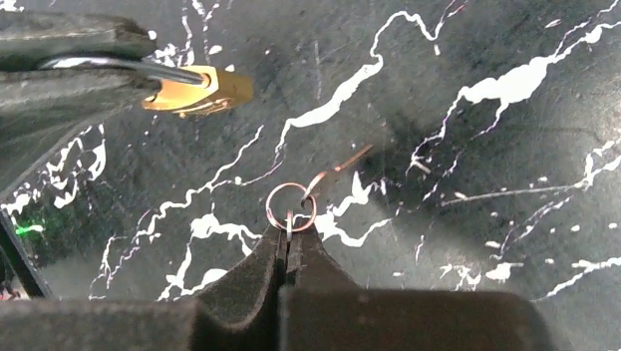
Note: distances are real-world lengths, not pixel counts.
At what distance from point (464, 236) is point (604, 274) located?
47 millimetres

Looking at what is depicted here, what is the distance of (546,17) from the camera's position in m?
0.14

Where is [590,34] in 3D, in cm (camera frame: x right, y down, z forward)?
(8.6, -4.3, 13.0)

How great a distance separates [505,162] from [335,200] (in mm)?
71

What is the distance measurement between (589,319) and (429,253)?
0.193 feet

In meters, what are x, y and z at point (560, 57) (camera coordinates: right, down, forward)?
(0.079, -0.037, 0.135)

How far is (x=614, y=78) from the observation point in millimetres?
130

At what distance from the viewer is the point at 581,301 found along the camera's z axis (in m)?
0.15

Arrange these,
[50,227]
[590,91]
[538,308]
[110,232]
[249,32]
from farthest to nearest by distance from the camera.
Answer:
[50,227] > [110,232] > [249,32] > [538,308] > [590,91]

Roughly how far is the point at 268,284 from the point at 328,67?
112 mm

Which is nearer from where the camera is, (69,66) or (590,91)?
(69,66)

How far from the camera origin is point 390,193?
17.5cm

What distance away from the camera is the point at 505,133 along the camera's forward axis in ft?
0.49

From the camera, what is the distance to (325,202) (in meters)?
0.19

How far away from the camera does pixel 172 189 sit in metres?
0.24

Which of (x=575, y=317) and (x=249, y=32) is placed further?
(x=249, y=32)

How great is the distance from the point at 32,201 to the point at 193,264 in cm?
16.0

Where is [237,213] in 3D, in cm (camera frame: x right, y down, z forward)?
(-3.7, 1.9, 21.9)

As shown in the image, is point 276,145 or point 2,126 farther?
point 276,145

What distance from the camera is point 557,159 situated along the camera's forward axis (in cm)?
14.2

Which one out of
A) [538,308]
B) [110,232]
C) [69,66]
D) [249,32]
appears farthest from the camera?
[110,232]

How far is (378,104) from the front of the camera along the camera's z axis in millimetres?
169

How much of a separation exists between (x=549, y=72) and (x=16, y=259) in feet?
1.29
